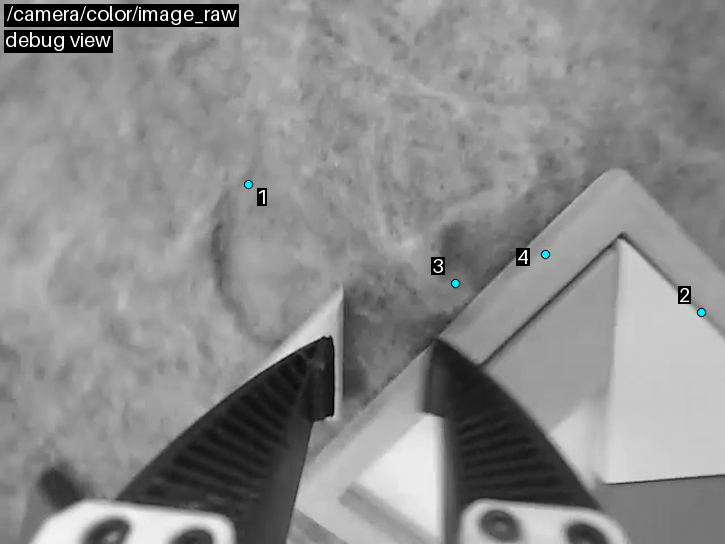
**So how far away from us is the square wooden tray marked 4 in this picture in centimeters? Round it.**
13

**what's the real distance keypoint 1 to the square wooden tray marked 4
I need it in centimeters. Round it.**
7

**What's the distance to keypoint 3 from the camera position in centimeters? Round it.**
13

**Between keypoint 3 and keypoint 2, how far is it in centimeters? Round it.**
6

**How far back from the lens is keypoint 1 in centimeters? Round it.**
13

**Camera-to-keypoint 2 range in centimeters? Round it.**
13

